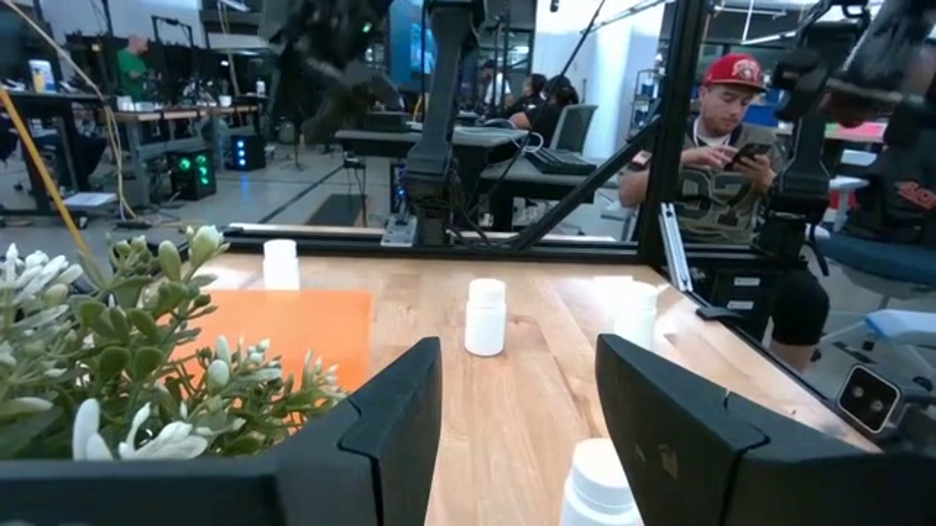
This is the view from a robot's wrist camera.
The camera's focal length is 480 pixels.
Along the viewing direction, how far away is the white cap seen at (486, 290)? around 0.464 metres
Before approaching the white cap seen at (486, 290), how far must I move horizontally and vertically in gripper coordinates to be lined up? right: 0.002 metres, down: 0.123 metres
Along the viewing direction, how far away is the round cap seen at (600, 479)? around 0.221 metres
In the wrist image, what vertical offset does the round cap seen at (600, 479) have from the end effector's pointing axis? down: 0.113 metres
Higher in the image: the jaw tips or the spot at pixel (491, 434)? the jaw tips
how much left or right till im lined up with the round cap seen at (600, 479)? right: 0.050 metres
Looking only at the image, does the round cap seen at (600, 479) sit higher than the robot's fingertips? no
